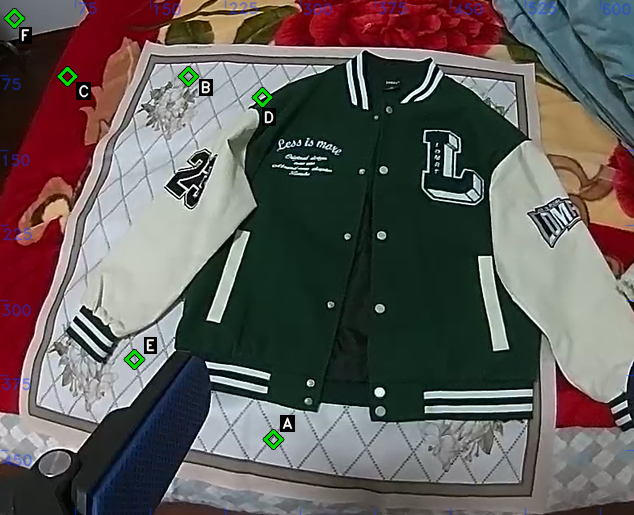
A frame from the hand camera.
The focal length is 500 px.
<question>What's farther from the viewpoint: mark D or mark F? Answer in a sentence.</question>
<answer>When mark D and mark F are compared by camera distance, the farther is mark F.</answer>
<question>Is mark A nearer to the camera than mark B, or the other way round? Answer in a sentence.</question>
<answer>Between mark B and mark A, the one that comes first in depth is mark A.</answer>
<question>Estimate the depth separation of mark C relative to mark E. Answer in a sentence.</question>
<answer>In this image, mark C is behind mark E by roughly 27.2 centimetres.</answer>
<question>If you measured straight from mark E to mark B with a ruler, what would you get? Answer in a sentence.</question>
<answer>Mark E and mark B are 58.9 centimetres apart.</answer>
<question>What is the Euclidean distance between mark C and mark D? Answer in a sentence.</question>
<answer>The segment joining mark C and mark D has a length of 53.1 centimetres.</answer>
